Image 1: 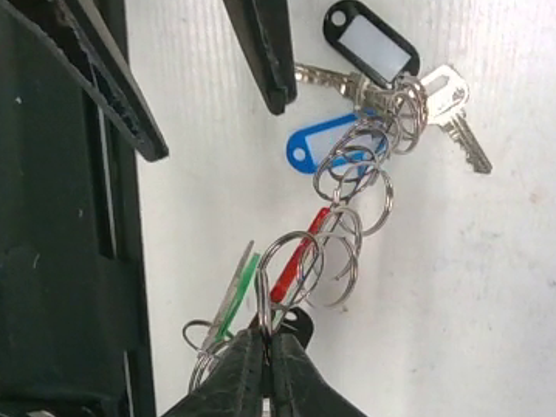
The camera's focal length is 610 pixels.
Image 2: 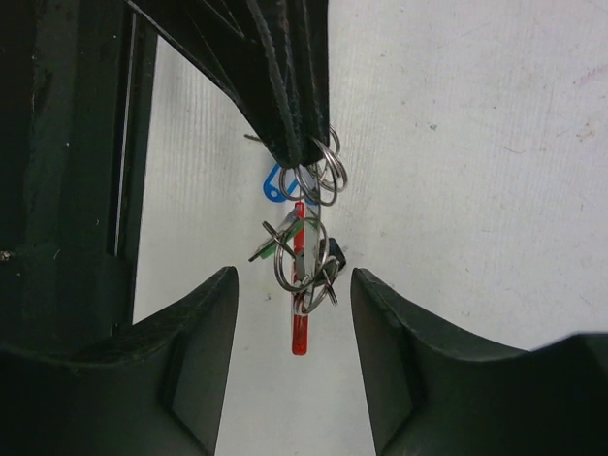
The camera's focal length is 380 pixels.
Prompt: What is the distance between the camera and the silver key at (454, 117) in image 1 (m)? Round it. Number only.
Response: 0.28

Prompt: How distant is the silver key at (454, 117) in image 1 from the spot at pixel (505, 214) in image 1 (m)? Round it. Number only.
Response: 0.05

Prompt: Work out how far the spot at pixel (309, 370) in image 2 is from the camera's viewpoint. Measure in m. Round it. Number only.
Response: 0.32

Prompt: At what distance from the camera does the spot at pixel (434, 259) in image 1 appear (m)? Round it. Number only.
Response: 0.30

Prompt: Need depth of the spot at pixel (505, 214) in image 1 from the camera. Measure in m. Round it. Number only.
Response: 0.29

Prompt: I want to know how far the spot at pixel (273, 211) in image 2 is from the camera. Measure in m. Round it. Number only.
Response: 0.30

